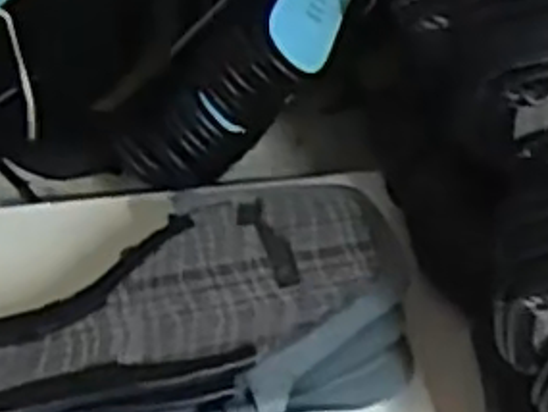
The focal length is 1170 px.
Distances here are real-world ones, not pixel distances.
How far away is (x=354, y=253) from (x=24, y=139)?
26.7 cm

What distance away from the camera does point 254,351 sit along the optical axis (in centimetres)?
52.6

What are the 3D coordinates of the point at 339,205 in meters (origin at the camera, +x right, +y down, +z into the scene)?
(0.033, -0.001, 0.588)

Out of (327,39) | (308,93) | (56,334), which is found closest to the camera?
(56,334)

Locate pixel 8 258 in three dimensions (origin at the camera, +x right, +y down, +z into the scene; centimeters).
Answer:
(-14.6, 2.9, 64.5)

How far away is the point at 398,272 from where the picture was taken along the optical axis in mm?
566

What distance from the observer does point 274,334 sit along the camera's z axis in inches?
21.18

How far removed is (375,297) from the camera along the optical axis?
555 mm

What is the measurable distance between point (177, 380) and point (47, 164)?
10.03 inches

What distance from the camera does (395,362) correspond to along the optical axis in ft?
1.85

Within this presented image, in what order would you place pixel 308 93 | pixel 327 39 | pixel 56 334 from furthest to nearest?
pixel 308 93
pixel 327 39
pixel 56 334

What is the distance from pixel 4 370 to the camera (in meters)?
0.53

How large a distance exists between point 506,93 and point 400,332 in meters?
0.14

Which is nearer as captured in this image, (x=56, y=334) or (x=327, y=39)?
(x=56, y=334)

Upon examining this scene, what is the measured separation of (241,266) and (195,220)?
40 millimetres

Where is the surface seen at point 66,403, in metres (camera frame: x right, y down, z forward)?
(-0.091, 0.086, 0.516)

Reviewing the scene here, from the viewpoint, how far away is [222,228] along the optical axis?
0.58 m

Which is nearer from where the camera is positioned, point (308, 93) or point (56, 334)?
point (56, 334)

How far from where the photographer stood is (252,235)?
575 millimetres

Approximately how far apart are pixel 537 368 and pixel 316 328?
11.2cm

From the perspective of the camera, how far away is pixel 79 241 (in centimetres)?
65.2

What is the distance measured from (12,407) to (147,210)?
0.17 meters
